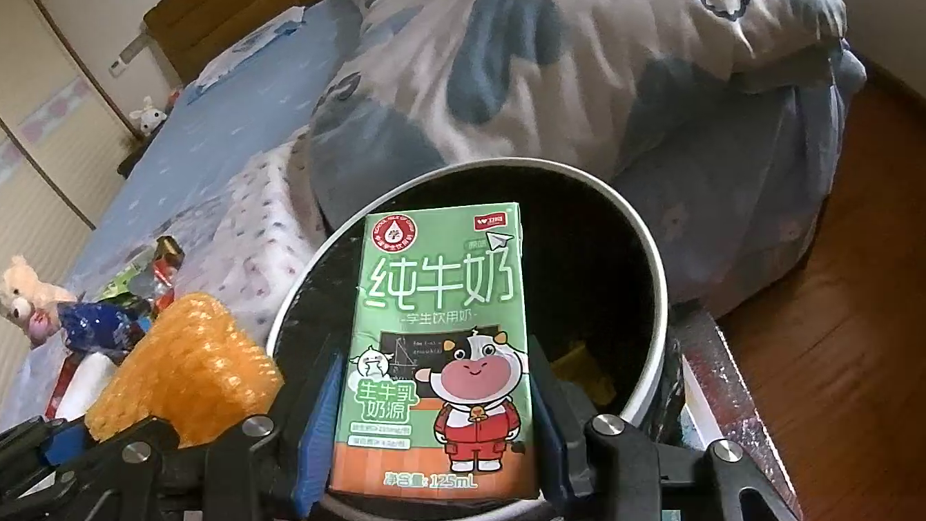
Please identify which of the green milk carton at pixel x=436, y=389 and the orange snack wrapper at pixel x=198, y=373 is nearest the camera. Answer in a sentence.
That's the green milk carton.

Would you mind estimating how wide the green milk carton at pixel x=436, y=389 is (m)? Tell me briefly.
About 0.043 meters, judging by the image.

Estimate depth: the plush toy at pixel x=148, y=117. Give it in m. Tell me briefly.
Maybe 1.948 meters.

